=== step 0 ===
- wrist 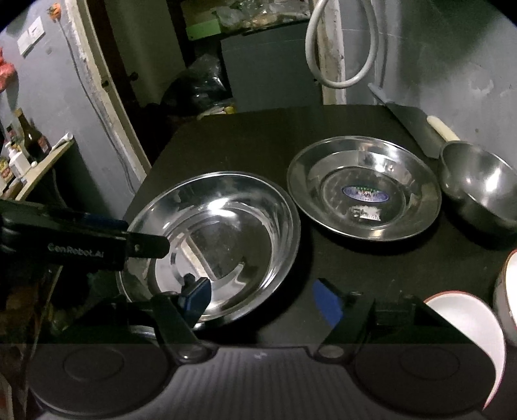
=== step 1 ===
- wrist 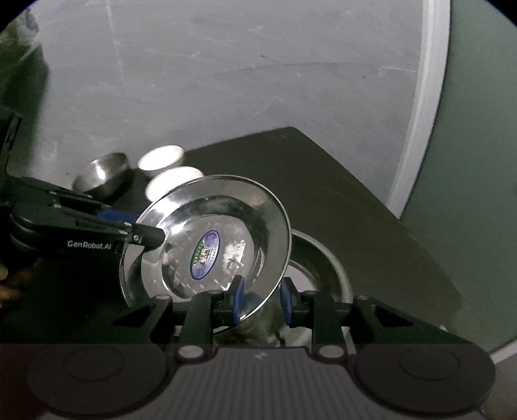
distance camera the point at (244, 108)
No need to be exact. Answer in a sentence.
The camera is 19 inches from the point at (244, 108).
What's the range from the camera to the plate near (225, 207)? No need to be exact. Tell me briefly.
Close to 8 inches.
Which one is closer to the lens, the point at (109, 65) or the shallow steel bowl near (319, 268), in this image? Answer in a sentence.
The nearer one is the shallow steel bowl near (319, 268).
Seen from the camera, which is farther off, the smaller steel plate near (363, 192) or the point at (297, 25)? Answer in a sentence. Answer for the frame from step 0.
The point at (297, 25) is the farther one.
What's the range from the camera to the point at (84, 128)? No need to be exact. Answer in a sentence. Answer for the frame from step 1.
I'd estimate 14 inches.
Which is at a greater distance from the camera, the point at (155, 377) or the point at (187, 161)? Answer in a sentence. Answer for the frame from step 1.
I'd go with the point at (187, 161).
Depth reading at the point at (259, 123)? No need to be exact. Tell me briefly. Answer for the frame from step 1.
Roughly 20 inches from the viewpoint.
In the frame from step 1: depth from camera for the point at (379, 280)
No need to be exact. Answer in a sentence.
It's about 9 inches away.
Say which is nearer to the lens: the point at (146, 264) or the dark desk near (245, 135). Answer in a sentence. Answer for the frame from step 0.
I'd say the point at (146, 264).
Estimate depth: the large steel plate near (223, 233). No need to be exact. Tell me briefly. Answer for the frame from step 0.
Depth: 8 inches.
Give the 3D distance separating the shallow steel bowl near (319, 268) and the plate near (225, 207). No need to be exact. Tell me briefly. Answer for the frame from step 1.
roughly 4 inches
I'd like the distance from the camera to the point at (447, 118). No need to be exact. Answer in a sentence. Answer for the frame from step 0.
Its depth is about 10 inches.
